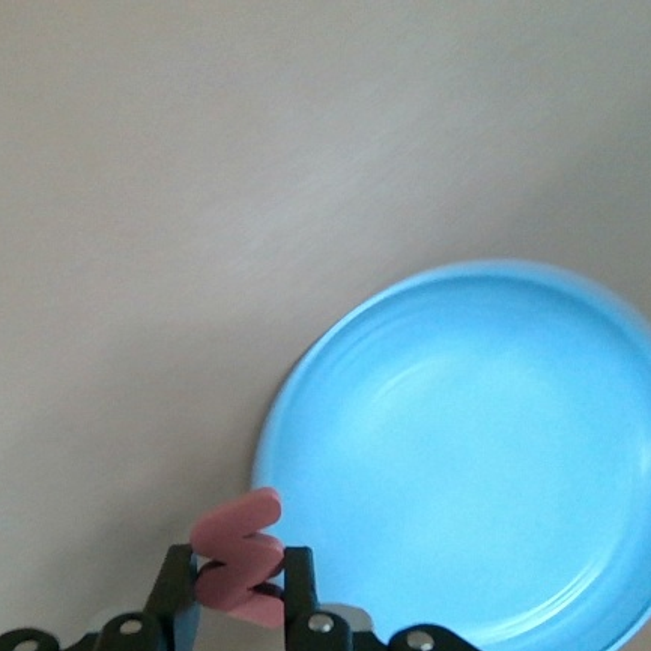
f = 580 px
i need to know: does the blue plate at pixel [517, 435] go farther from the camera or closer to the camera when it's moved to the red letter?
(A) closer
(B) farther
A

On the image's horizontal axis, does the red letter fall left or right of the blue plate at pixel [517, 435]?
(A) right
(B) left
B

Is the red letter thinner than 2 inches in width?
(A) No
(B) Yes
B

Considering only the image's vertical axis, to reach the red letter, which way does the blue plate at pixel [517, 435] need to move?
(A) down
(B) up
A

